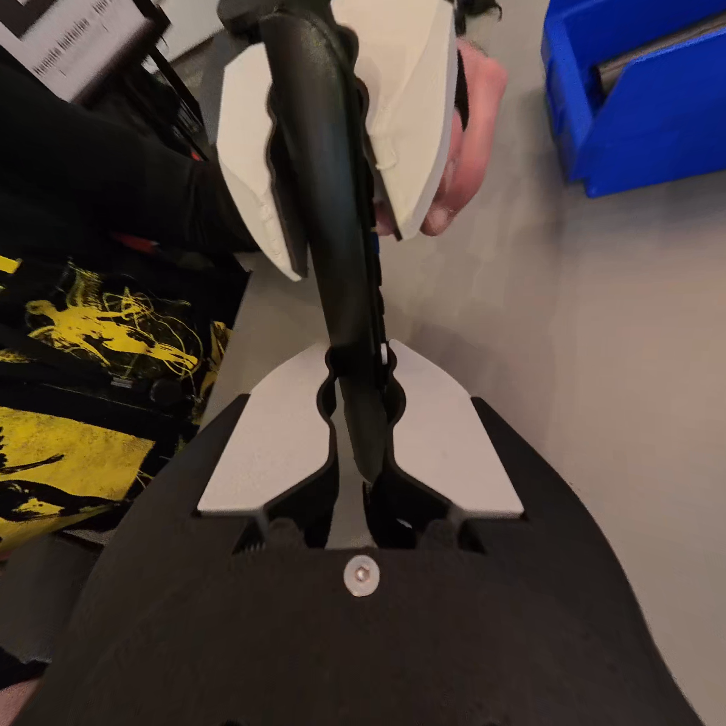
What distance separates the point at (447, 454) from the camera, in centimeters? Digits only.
7.5
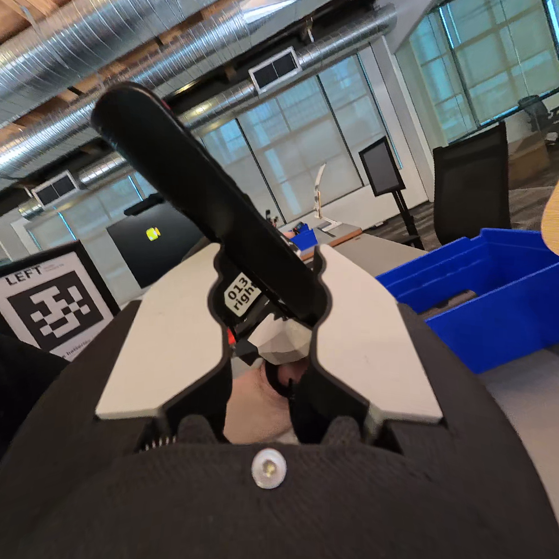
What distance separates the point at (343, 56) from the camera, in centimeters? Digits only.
451.1
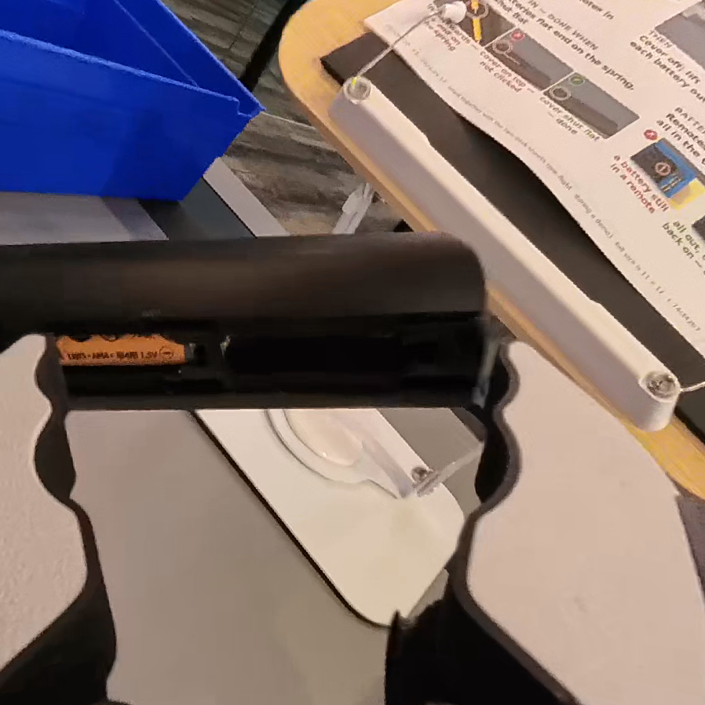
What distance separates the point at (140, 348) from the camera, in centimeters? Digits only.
13.7
